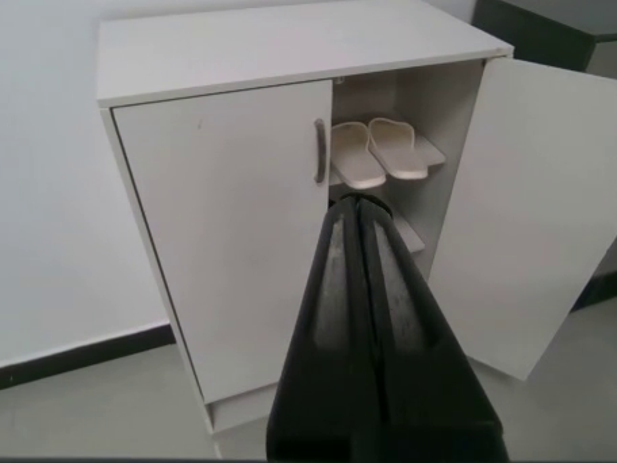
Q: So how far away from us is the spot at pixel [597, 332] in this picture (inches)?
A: 50.5 in.
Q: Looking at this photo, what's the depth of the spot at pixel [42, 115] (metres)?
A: 0.764 m.
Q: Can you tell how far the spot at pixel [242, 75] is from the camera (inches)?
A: 20.2 in.
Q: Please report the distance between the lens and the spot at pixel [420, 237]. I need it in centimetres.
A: 97.2 cm.
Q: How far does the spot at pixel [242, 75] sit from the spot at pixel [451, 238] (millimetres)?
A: 530 mm.
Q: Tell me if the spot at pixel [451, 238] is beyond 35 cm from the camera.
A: Yes.
